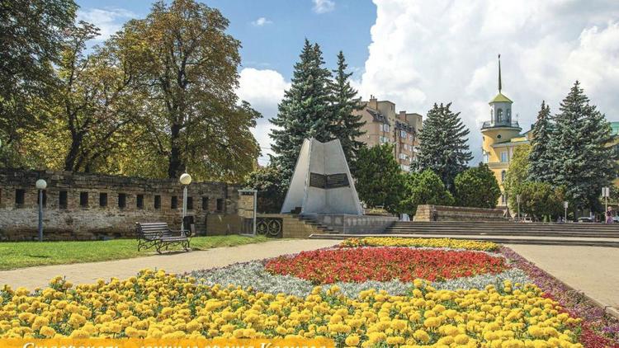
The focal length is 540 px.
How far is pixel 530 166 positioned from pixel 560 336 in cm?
5472

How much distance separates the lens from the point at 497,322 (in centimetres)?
418

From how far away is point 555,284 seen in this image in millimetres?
8617

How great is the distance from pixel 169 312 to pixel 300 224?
69.0 ft

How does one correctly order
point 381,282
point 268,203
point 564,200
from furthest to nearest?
point 564,200 → point 268,203 → point 381,282

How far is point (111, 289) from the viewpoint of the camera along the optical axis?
7227 mm

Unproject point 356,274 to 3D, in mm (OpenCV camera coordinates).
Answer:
(866, 1830, 9914)

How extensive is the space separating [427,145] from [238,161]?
25.5 m

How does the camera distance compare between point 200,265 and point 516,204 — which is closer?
point 200,265

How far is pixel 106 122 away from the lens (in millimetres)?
28125

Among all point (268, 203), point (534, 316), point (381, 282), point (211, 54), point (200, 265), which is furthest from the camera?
point (268, 203)

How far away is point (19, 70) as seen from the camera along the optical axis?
22703 millimetres

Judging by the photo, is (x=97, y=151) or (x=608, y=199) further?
(x=608, y=199)

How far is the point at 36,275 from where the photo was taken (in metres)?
10.2

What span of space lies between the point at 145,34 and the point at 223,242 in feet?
53.1

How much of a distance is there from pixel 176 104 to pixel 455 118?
3099 cm

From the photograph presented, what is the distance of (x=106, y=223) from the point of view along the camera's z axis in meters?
24.2

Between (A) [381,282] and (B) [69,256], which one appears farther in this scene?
(B) [69,256]

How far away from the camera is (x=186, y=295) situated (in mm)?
6832

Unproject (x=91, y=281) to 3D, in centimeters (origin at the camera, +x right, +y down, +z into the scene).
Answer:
(-373, 184, 928)

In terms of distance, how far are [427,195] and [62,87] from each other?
30618 millimetres

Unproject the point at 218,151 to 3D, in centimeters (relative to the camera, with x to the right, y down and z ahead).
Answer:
(-521, -130, 3103)

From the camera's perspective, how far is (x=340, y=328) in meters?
3.85
